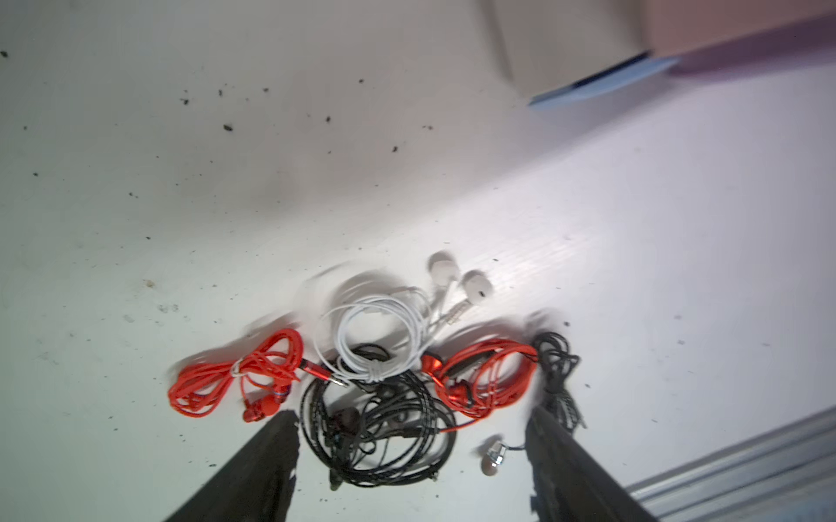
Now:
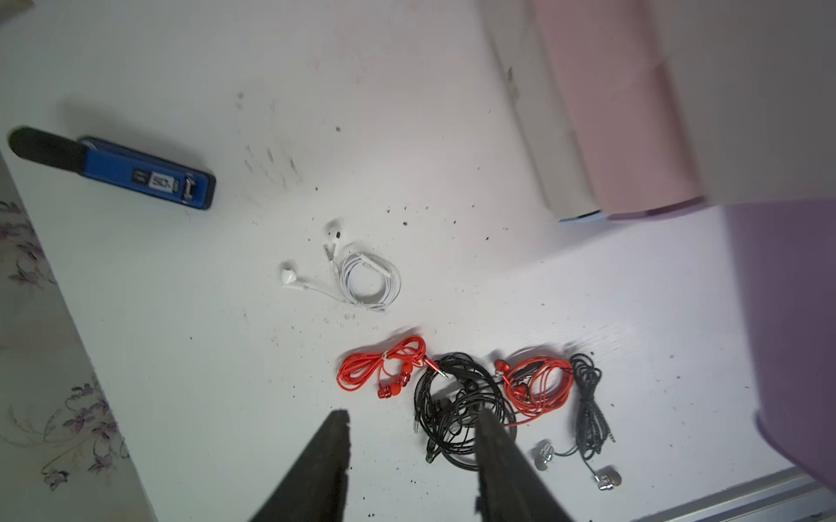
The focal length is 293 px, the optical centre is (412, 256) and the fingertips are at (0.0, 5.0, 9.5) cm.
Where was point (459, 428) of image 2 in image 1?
[372, 447]
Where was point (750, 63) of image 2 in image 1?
out of view
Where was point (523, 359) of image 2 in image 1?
[464, 347]
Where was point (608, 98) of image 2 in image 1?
out of view
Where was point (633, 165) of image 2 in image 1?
out of view
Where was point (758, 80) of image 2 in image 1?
out of view
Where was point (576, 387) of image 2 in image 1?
[540, 372]
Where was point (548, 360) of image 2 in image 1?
[501, 346]
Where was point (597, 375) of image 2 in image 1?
[572, 363]
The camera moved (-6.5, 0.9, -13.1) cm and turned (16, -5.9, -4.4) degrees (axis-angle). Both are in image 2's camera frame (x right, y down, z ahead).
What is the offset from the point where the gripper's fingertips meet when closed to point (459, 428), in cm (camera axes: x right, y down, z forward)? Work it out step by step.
Same point in image 1: (372, 447)
Lens distortion: small
Corrected for the turn = (372, 447) rotated by (-16, 5.9, 4.4) degrees = (374, 586)
Shift in y = 586 - 428 = 158 px
Pixels from centre = 586 - 256 = 330 px
Depth = (focal length * move down - pixels from centre * move ahead) / shift = (293 * 0.9 - 330 * (-13.1)) / 158 = (263.7 - (-4323)) / 158 = 4586.7 / 158 = 29.0 cm
Right of the camera ~ 4.6 cm
Down from the camera ~ 16.0 cm
From the fingertips = (right, down, depth) - fingertips = (4.6, 16.0, 29.0) - (0.0, 5.0, 9.5) = (4.6, 11.0, 19.5) cm
Between the fingers? no
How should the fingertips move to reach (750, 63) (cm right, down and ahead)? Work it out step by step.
Same point in image 1: out of view, so can't triangulate
Depth by eye ~ 9.3 cm
Right of the camera ~ 10.7 cm
Down from the camera ~ -5.7 cm
From the fingertips = (right, down, depth) - fingertips = (10.7, -5.7, 9.3) - (0.0, 5.0, 9.5) = (10.7, -10.7, -0.2) cm
Between the fingers? no
